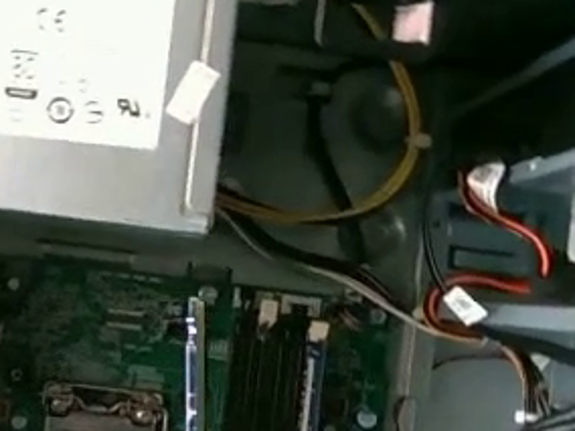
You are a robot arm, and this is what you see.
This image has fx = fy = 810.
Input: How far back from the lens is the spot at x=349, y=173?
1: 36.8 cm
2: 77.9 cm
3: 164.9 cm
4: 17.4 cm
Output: 1: 36.8 cm
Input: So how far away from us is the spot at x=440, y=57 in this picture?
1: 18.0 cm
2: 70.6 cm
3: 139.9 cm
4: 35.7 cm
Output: 4: 35.7 cm
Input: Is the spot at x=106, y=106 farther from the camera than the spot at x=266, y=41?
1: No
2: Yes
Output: 1: No
